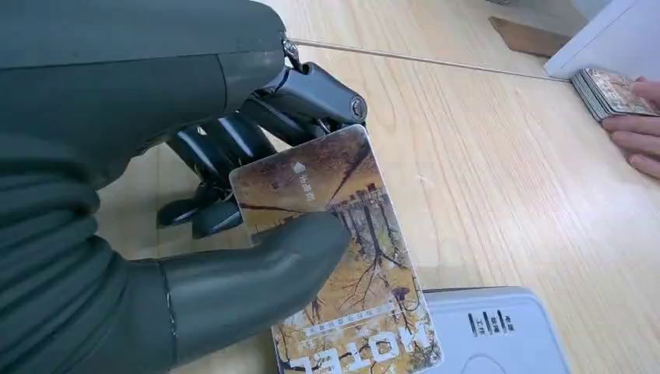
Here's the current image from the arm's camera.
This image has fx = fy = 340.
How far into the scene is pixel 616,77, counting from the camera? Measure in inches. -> 14.8
